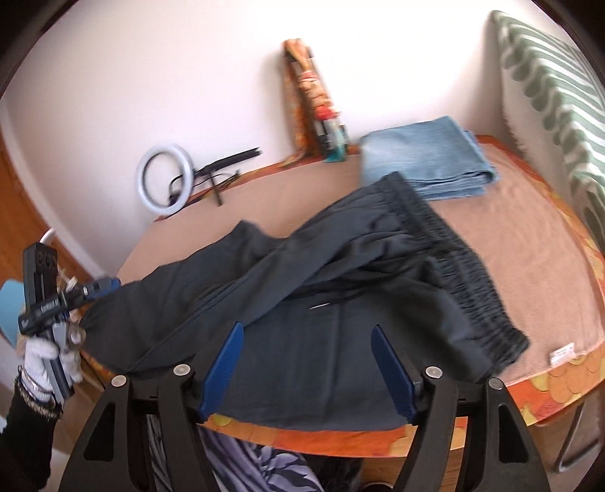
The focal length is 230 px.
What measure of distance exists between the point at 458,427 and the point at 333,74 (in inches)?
25.27

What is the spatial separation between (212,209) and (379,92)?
510 mm

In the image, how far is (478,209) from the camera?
0.263 meters

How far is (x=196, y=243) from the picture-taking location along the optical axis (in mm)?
462

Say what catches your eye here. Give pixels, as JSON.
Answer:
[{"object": "tan bed cover", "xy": [511, 235]}, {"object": "green striped pillow", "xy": [556, 95]}, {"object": "ring light", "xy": [162, 182]}]

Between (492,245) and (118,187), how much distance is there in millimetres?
1193

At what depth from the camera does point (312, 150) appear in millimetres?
540

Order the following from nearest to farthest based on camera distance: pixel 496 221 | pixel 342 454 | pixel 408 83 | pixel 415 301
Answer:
pixel 342 454 < pixel 415 301 < pixel 496 221 < pixel 408 83

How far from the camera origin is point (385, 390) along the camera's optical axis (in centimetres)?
16.1

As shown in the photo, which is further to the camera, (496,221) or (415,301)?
(496,221)

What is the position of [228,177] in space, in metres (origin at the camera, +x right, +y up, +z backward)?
(-0.231, 0.257, -0.655)

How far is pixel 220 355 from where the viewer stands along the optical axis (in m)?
0.080

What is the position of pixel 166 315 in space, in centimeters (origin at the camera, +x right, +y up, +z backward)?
(-22.3, -8.8, -32.5)

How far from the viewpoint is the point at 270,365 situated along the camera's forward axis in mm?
216

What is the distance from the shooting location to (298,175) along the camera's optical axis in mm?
496

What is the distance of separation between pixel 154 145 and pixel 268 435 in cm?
83.4

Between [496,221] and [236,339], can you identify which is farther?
[496,221]

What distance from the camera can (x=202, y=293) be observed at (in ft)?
1.035
